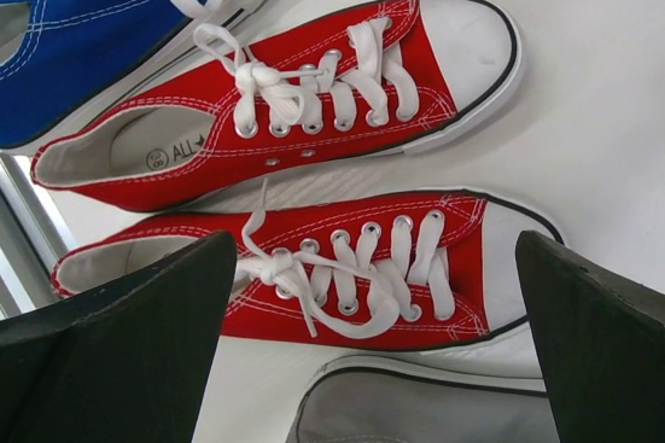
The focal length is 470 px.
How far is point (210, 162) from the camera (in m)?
0.222
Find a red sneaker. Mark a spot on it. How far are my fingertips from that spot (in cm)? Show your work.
Where the fingertips would meet: pixel (374, 245), depth ~ 14.9 cm
Red sneaker: pixel (184, 138), depth ~ 27.4 cm
Forward = object depth - fingertip depth = 27.4 - 14.9 = 12.5 cm
Right of the fingertips ~ -11.4 cm
Down from the fingertips ~ -4.5 cm
Distance = sqrt(forward**2 + right**2 + down**2) = sqrt(12.5**2 + (-11.4)**2 + (-4.5)**2) = 17.5 cm
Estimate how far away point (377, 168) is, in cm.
28.5
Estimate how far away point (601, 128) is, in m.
0.282
